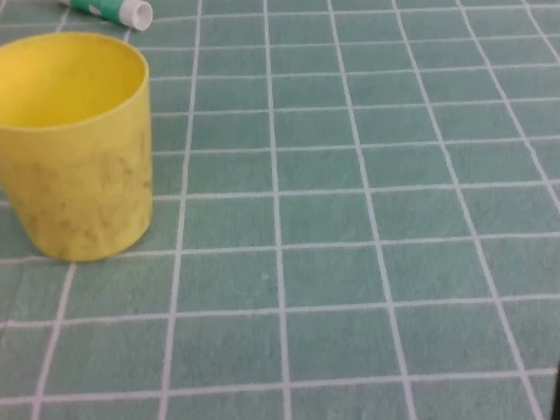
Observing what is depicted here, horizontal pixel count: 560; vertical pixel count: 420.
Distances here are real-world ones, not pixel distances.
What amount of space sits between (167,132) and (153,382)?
0.598 feet

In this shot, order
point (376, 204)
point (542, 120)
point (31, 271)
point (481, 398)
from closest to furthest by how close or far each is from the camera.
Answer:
point (481, 398) → point (31, 271) → point (376, 204) → point (542, 120)

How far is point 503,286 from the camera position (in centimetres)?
34.7

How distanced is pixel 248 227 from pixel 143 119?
0.279 ft

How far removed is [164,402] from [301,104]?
0.23 m

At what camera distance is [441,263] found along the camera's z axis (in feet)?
1.18

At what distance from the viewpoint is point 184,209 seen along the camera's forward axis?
0.39 m

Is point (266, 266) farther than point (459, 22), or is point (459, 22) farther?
point (459, 22)

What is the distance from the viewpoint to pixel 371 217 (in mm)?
384

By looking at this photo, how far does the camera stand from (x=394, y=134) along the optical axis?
441 mm

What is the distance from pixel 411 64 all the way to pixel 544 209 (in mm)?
161

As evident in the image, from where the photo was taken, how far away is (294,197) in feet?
1.30

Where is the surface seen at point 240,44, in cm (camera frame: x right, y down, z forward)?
(-2.8, -11.8, 52.8)

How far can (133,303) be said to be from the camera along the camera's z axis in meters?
0.34

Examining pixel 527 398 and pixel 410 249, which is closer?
pixel 527 398

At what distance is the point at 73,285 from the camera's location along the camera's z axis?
0.35 m

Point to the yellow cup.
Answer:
(62, 149)

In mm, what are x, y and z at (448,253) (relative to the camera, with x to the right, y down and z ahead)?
(84, 22, 364)
